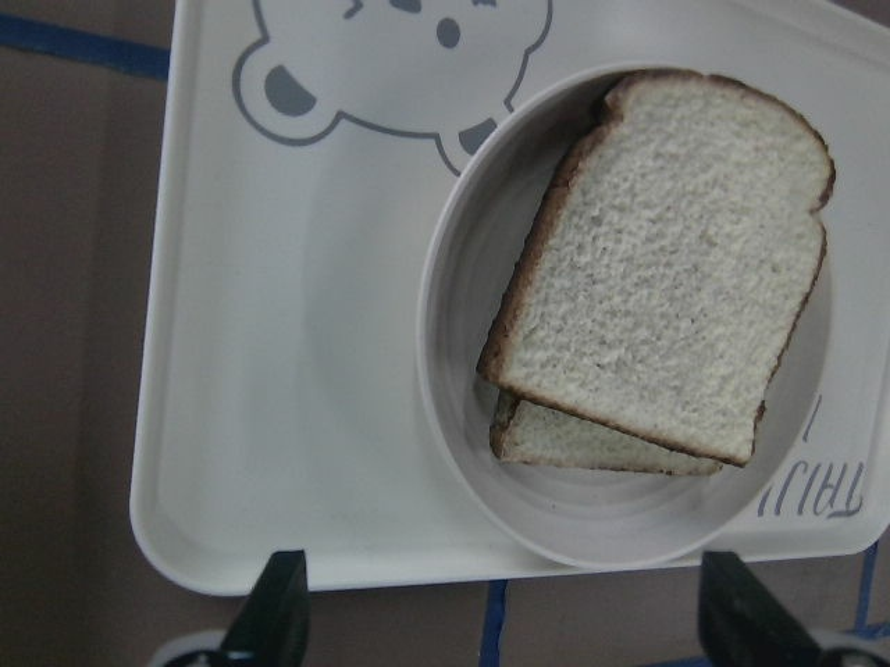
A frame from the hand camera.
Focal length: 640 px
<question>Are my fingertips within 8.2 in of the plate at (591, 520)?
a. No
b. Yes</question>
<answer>b.</answer>
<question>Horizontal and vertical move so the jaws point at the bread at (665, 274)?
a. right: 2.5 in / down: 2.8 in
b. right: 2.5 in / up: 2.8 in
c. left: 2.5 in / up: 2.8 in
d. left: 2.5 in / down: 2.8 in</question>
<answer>b.</answer>
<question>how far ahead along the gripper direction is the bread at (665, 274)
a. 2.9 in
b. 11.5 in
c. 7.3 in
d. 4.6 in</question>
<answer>a.</answer>
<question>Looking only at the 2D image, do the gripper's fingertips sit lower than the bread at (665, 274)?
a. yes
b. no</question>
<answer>a.</answer>
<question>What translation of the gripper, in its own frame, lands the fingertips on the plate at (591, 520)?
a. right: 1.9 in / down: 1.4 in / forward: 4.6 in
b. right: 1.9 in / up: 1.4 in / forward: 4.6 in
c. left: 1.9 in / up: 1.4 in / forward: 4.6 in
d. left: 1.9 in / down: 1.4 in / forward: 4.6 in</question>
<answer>a.</answer>
